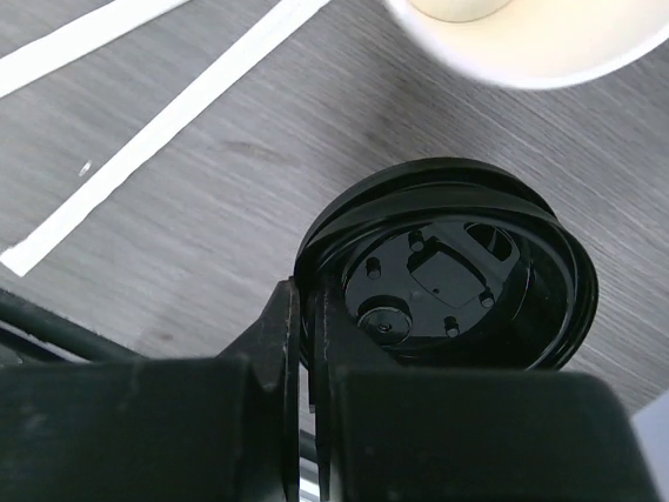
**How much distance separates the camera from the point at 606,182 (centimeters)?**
The depth is 22.5 cm.

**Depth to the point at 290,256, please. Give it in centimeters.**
Estimated at 24.6 cm.

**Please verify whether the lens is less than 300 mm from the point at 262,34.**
Yes.

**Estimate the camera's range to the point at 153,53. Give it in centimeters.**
It's 19.7 cm away.

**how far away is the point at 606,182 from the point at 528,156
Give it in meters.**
Around 0.042 m, point to point.

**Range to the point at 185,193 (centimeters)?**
22.9 cm or so.

